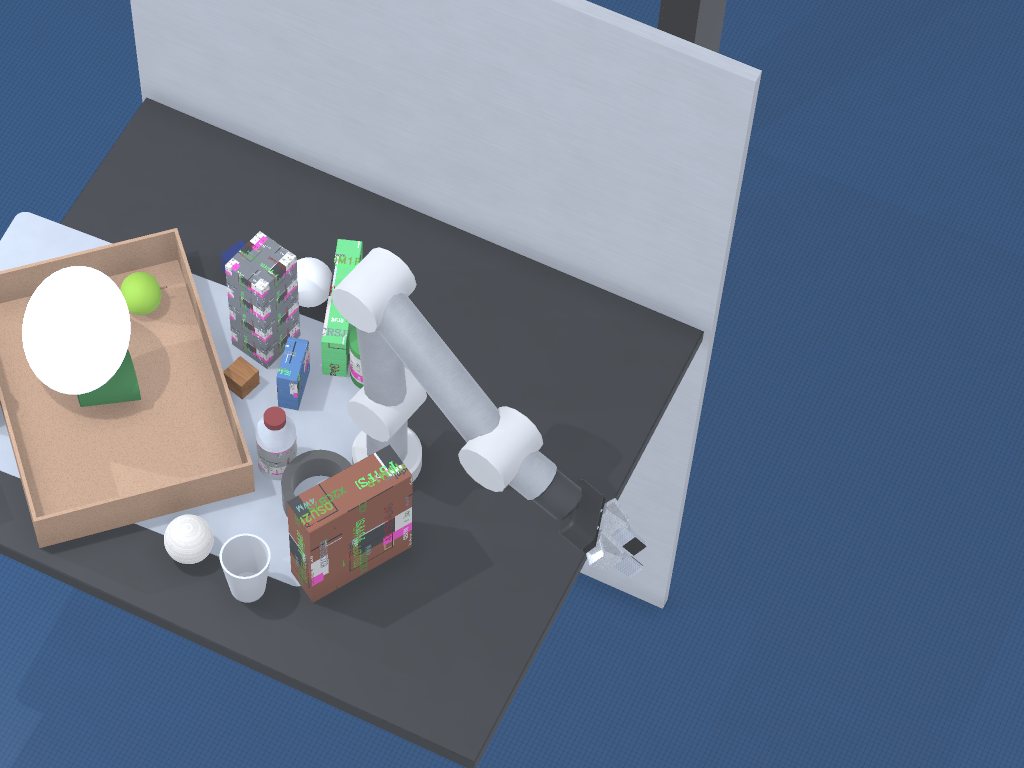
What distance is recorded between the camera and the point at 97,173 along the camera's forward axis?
4.272m

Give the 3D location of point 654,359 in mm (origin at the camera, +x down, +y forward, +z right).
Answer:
(-35, 4142, 201)

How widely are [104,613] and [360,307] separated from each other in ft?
4.604

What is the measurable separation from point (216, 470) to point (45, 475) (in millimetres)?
233

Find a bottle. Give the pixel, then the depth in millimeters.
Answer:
[275, 442], 3939 millimeters

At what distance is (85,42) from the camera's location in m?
5.486

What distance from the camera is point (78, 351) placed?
158.32 inches

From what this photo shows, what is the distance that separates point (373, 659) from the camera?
152.97 inches

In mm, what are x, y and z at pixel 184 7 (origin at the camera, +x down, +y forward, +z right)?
(-528, 4115, -459)

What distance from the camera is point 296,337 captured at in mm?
4132

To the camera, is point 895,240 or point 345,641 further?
point 895,240

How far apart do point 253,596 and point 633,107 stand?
0.820m

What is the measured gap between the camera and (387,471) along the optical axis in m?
3.805

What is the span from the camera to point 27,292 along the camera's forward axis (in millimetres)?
4145

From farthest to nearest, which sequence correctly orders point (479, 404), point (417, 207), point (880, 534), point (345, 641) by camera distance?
point (880, 534)
point (417, 207)
point (345, 641)
point (479, 404)

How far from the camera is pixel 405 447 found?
3.981m

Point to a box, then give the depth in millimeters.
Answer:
(350,523), 3804 millimeters

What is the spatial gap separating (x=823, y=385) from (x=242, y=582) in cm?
160.5
